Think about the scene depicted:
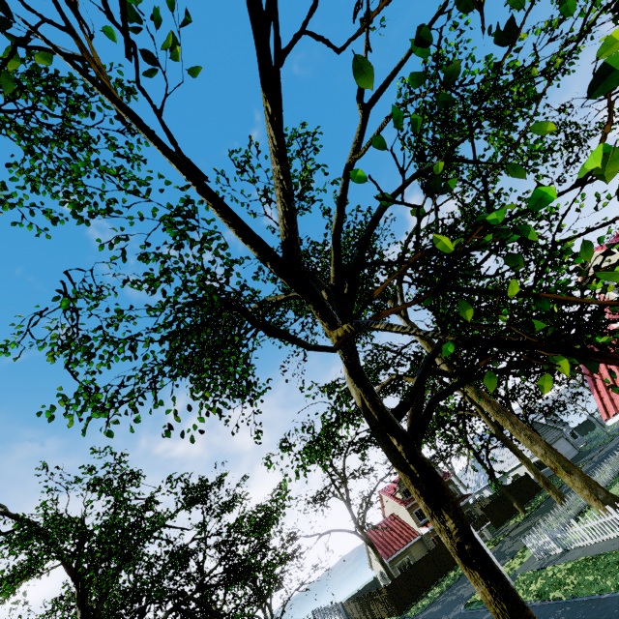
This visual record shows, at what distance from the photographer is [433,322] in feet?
104

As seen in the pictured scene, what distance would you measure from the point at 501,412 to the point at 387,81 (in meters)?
20.3

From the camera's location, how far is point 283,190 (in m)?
1.52

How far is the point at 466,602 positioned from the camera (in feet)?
64.0

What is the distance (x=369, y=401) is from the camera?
3.59 metres

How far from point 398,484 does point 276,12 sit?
147ft

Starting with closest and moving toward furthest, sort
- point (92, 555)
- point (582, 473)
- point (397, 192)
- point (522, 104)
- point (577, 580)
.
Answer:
point (522, 104)
point (397, 192)
point (92, 555)
point (577, 580)
point (582, 473)

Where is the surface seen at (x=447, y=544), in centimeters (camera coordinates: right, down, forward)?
(178, 302, 399)

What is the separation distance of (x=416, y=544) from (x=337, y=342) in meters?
45.3

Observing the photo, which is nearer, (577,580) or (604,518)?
(577,580)

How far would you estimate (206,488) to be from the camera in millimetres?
18234

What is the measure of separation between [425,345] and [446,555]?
2376 centimetres

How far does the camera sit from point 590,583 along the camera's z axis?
12055 mm

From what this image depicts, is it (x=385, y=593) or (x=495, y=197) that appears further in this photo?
(x=385, y=593)

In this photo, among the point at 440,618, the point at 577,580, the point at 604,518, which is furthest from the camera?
the point at 440,618

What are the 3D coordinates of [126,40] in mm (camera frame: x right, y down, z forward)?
(-867, -1275, 1465)

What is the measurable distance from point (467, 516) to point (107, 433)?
4729 centimetres

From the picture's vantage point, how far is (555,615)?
38.9 feet

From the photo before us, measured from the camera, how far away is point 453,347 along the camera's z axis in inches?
68.3

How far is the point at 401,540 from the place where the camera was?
119 feet

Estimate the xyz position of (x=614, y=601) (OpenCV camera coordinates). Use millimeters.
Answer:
(10252, 9797, 10398)

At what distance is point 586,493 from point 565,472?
1.13 meters

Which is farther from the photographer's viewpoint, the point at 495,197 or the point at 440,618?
the point at 440,618
